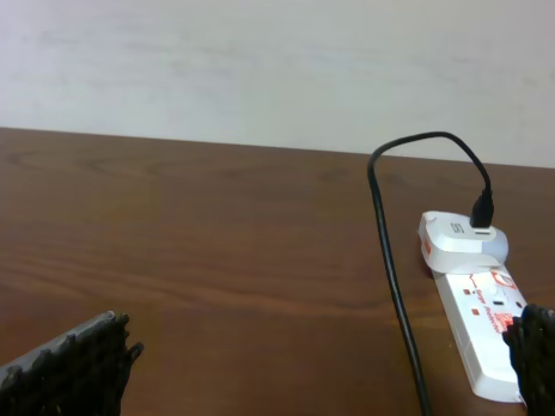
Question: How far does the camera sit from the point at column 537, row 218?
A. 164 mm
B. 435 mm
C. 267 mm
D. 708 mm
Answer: B. 435 mm

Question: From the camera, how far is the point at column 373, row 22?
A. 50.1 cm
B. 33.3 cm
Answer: A. 50.1 cm

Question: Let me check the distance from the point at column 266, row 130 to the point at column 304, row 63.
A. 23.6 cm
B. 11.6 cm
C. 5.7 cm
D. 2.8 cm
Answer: B. 11.6 cm

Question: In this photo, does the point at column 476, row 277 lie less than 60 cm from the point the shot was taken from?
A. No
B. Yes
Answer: B. Yes

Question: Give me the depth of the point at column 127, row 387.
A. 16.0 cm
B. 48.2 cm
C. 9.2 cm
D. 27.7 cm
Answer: C. 9.2 cm

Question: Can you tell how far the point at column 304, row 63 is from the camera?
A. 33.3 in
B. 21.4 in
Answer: B. 21.4 in

